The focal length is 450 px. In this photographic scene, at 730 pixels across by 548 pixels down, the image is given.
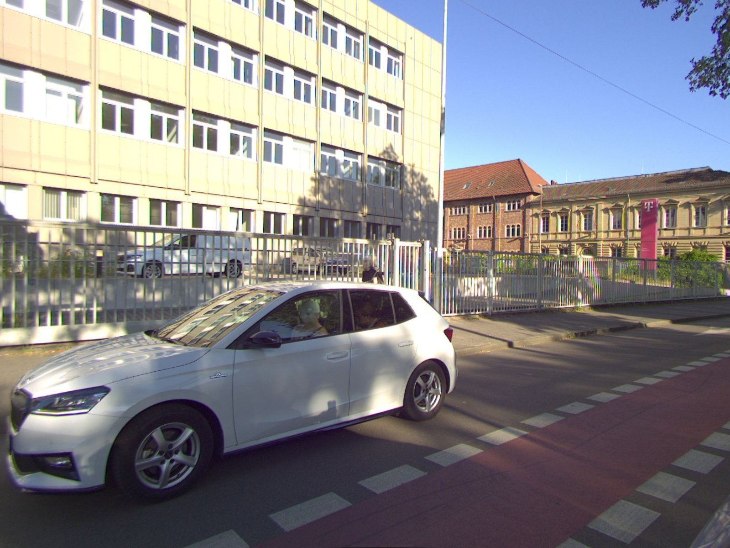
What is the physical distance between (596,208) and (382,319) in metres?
57.3

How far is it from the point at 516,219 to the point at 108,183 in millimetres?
51271

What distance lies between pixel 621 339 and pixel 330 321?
28.1ft

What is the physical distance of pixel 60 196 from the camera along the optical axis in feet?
74.6

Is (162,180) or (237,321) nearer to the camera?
(237,321)

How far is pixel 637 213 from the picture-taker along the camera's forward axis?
50.9 m

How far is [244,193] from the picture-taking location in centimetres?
2894

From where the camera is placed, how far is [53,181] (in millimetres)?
22202

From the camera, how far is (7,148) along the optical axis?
830 inches

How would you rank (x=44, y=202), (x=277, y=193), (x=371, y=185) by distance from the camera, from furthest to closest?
(x=371, y=185), (x=277, y=193), (x=44, y=202)

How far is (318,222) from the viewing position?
33099 mm

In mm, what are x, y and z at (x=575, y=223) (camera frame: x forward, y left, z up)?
(55967, -26515, 6017)

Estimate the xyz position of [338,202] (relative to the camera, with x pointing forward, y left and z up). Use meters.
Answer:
(34.24, 1.99, 5.16)

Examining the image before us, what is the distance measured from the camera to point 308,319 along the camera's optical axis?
4.12 m

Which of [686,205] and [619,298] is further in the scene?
[686,205]

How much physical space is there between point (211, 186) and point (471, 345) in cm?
2270

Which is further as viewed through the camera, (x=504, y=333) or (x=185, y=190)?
(x=185, y=190)

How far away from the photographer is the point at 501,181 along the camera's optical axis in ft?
213

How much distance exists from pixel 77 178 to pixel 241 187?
8.78m

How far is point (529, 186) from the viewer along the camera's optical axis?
6044cm

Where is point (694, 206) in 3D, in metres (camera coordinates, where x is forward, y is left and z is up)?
(46.82, -35.10, 6.92)

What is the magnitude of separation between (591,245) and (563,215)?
983 cm

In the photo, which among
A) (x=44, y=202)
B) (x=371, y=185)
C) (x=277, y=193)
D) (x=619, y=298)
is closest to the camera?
(x=619, y=298)
